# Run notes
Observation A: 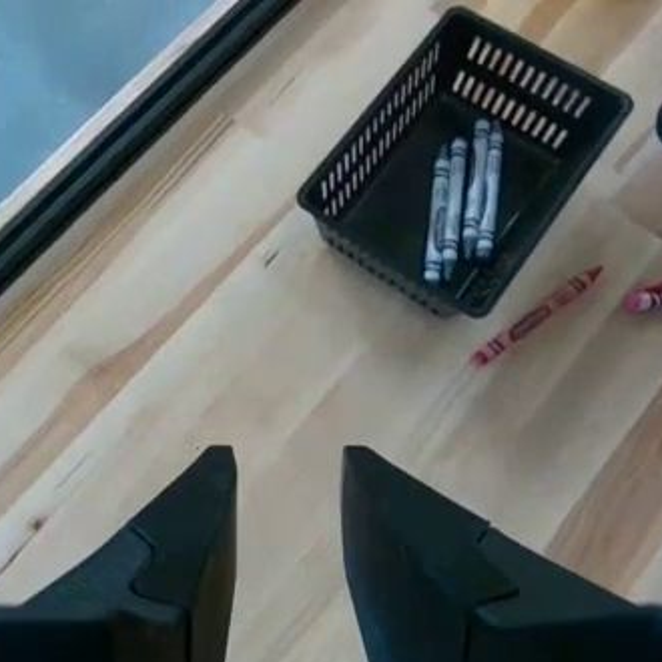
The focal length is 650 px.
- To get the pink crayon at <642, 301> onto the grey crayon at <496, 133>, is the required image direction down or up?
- up
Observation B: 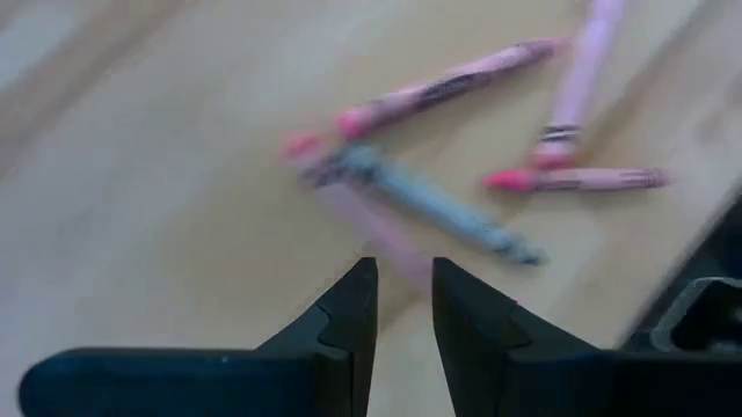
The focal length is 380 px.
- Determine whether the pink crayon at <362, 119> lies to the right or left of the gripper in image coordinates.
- left
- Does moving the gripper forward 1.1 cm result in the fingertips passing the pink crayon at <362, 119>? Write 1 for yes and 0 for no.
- 0
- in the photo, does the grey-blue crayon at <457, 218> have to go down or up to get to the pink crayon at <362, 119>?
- up
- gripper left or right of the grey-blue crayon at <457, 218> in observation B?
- left
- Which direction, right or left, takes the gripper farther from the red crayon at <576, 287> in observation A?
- left
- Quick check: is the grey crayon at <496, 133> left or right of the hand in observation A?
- right
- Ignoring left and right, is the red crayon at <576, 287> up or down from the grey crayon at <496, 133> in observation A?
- down
